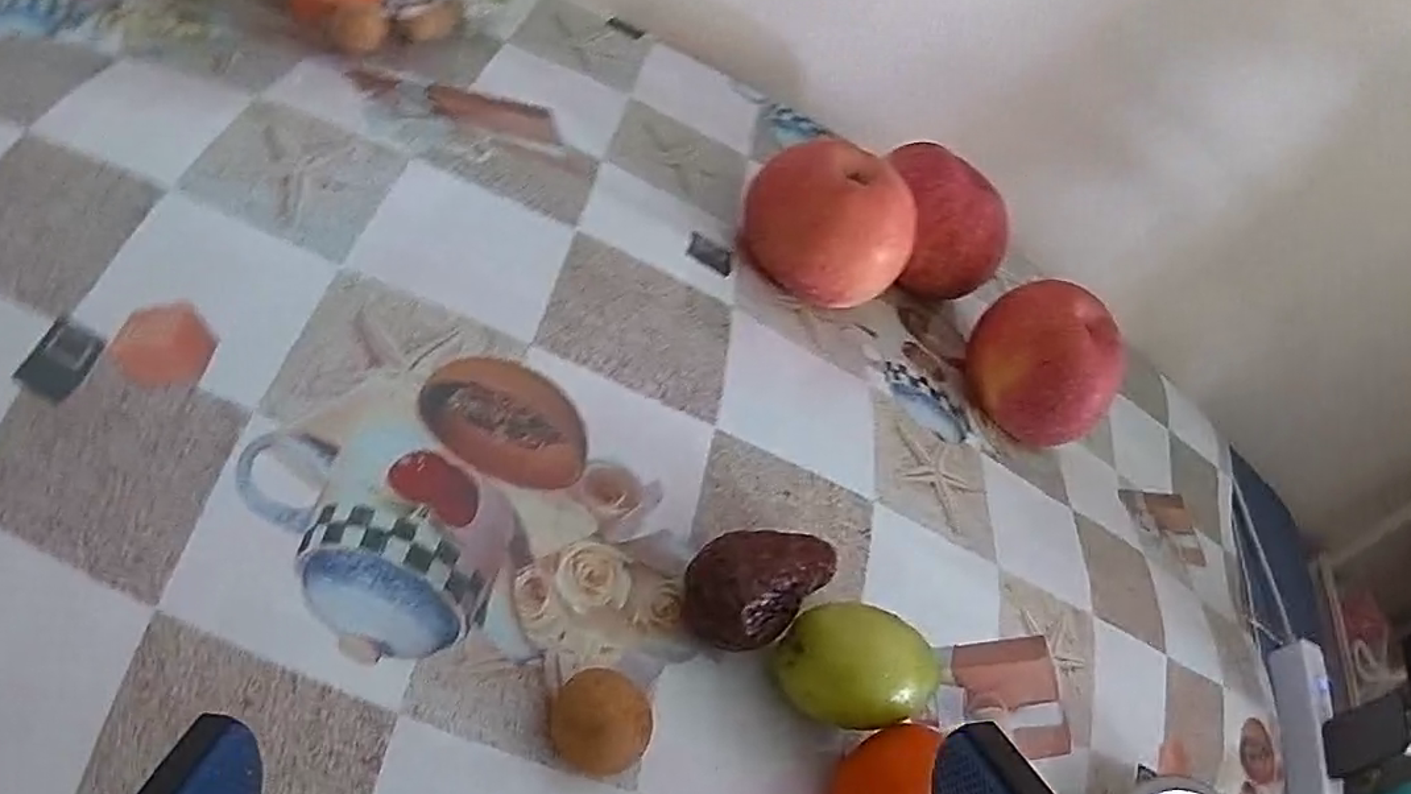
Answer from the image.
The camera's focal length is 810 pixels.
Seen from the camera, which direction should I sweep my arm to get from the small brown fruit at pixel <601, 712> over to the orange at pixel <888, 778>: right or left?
Right
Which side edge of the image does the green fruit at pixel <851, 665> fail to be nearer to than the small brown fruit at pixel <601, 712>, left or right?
Left
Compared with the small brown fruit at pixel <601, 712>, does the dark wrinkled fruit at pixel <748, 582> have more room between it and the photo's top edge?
No
